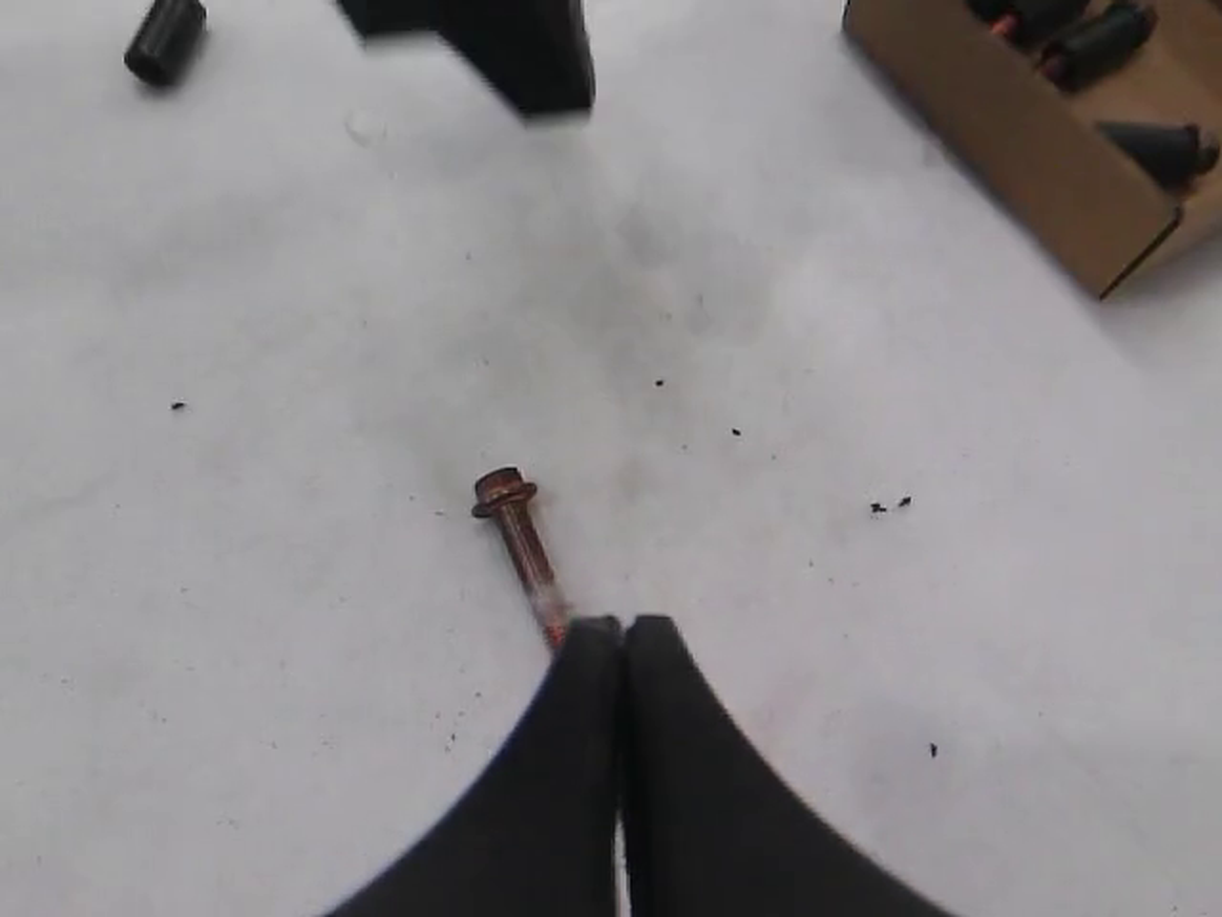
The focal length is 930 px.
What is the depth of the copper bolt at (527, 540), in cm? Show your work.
Physical size ≈ 4.6 cm
Edges: (490, 475), (568, 611)
Size in pixels = sqrt((568 - 490)^2 + (611 - 475)^2) = 157 px
Depth = focal length * physical size / size in pixels = 930 * 4.6 / 157 = 27.2 cm
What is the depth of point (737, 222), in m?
0.329
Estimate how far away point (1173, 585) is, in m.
0.284
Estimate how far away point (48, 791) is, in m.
0.247
